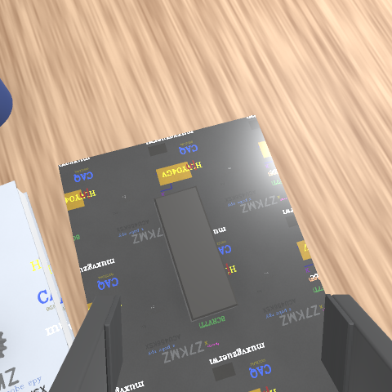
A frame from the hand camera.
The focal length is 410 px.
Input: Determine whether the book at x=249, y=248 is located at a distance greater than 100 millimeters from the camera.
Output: Yes.
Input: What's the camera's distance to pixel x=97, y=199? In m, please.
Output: About 0.266 meters.
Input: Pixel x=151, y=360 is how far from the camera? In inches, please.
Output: About 9.3 inches.
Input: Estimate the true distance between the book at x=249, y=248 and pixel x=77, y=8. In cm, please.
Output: About 23.5 centimeters.
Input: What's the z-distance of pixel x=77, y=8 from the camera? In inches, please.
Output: About 12.9 inches.
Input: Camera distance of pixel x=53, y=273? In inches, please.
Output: About 10.2 inches.
